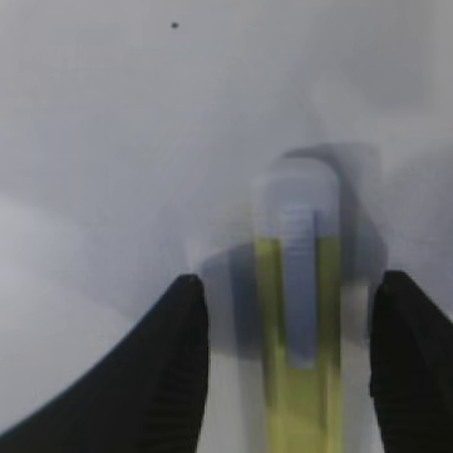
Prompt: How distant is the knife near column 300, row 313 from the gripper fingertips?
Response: 0.4 in

